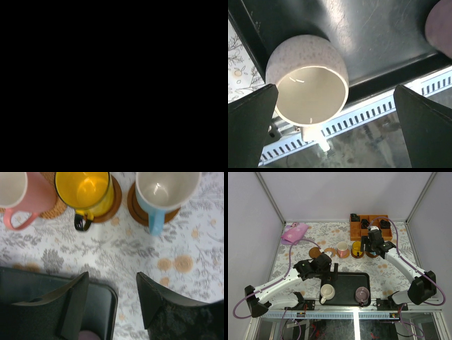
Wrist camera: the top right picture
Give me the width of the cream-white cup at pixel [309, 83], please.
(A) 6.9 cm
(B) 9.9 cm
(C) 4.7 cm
(B)
